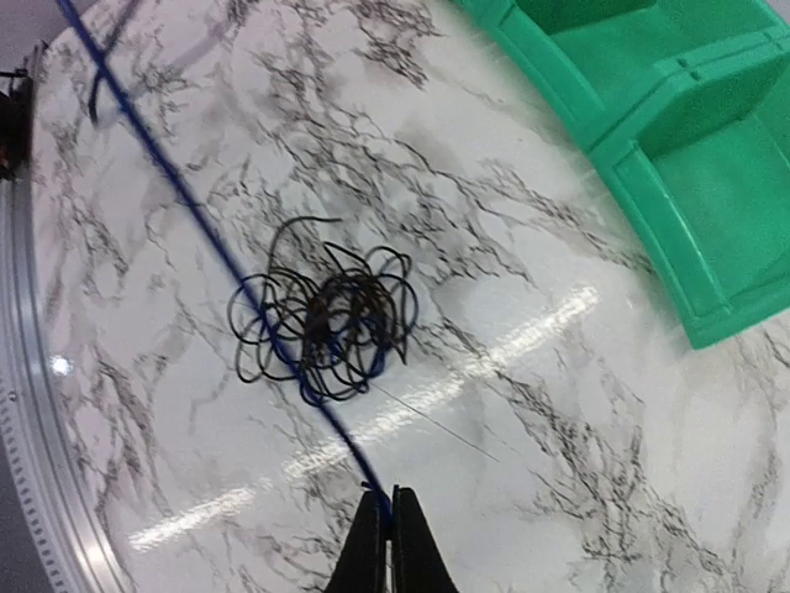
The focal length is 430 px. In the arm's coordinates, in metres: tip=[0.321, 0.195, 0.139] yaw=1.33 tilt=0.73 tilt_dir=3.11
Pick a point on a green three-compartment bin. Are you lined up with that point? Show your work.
Green three-compartment bin: pixel (670, 89)
Spot straight below the gripper: (431, 449)
Error right in the picture ≈ 0.131 m
Error up in the picture ≈ 0.159 m
Picture right, in the arm's axes = (cos(yaw), sin(yaw)) = (cos(1.33), sin(1.33)) = (0.238, 0.971)
Picture up, in the arm's axes = (-sin(yaw), cos(yaw)) = (-0.971, 0.238)
Move = error right * picture right + error up * picture up = 0.131 * (0.238, 0.971) + 0.159 * (-0.971, 0.238) = (-0.123, 0.165) m
Goal = tip + move = (0.321, 0.195) + (-0.123, 0.165) = (0.198, 0.360) m
Length of the move = sqrt((-0.123)^2 + 0.165^2) = 0.206 m
Lined up (within 0.02 m)? 0.206 >= 0.02, so no
